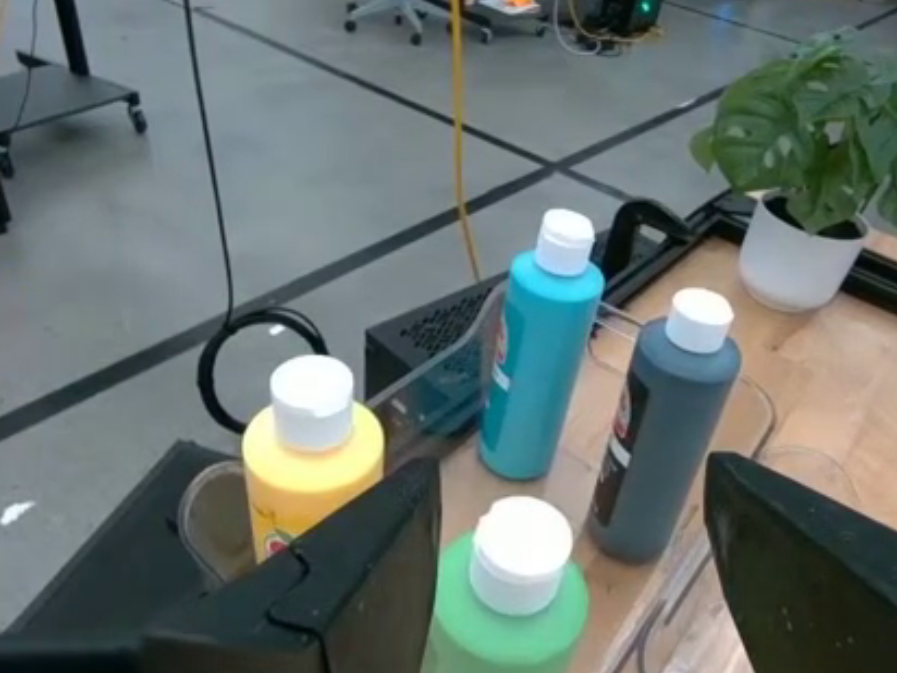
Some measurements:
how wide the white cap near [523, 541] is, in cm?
Approximately 2.6 cm

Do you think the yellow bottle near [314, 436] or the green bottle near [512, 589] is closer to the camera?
The green bottle

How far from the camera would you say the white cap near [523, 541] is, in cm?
Approximately 19.8 cm

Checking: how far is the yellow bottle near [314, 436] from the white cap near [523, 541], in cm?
Approximately 8.3 cm

